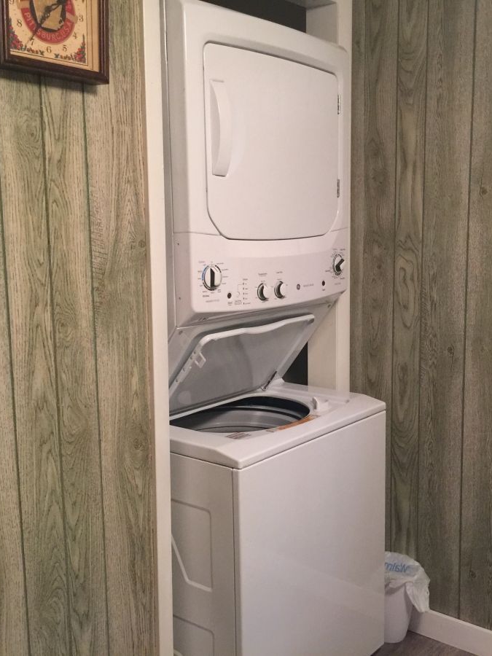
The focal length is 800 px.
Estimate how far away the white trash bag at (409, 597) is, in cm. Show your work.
Opposite edges: (398, 553), (398, 643)
Actual size ≈ 29.2 cm
Apparent size = 643 - 553 = 90 px
Depth = focal length * actual size / apparent size = 800 * 29.2 / 90 = 259.6 cm
